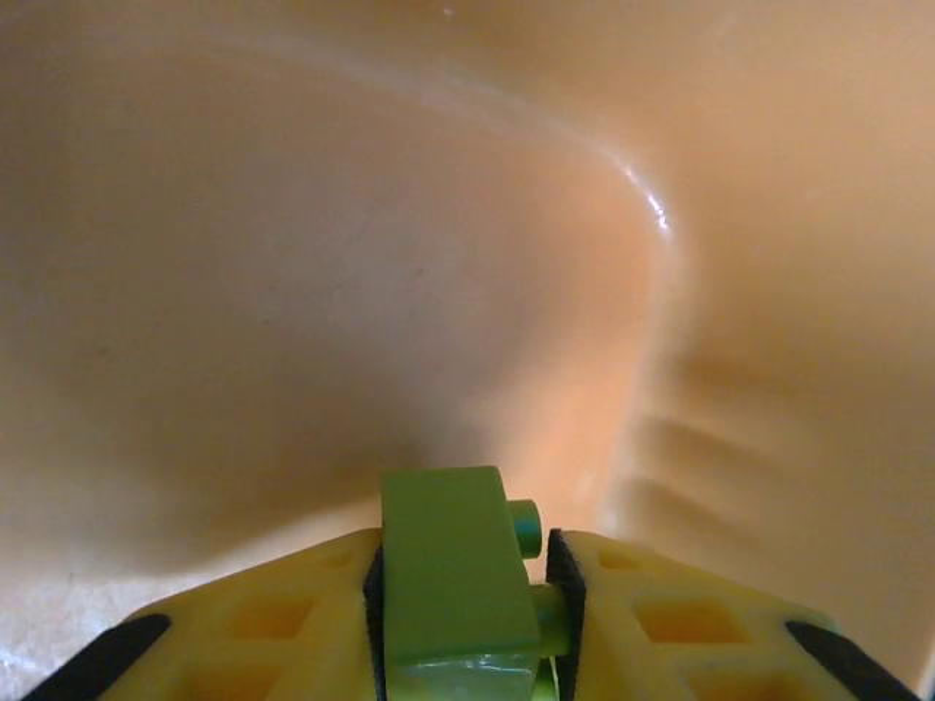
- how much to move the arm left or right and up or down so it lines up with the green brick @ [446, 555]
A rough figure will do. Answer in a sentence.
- For the TCP to aim directly at the green brick @ [446, 555], the required in-plane correction is 0 cm to the left and 1 cm up.
